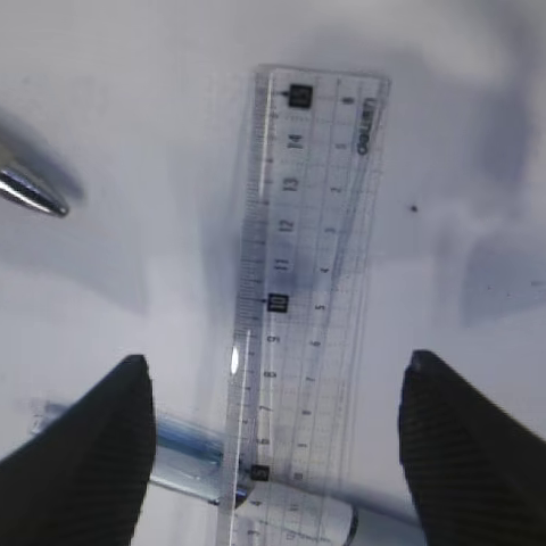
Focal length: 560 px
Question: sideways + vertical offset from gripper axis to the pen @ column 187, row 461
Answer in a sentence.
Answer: In the tool frame, pointing the fingers straight at the pen @ column 187, row 461 calls for a shift of 2.4 centimeters to the left and 4.6 centimeters down.

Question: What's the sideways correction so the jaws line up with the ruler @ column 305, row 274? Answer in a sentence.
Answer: Centering the tool tip on the ruler @ column 305, row 274 calls for a sideways translation of 0.9 centimeters to the right.

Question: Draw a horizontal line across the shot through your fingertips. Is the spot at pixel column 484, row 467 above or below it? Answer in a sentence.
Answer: In the shot, the spot at pixel column 484, row 467 is below the fingertips.

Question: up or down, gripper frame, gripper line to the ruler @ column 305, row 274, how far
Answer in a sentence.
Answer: The gripper's vertical error to the ruler @ column 305, row 274, expressed in its own frame, is 1.0 centimeters up.

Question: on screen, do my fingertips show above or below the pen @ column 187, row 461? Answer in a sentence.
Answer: In the photo, the fingertips are above the pen @ column 187, row 461.

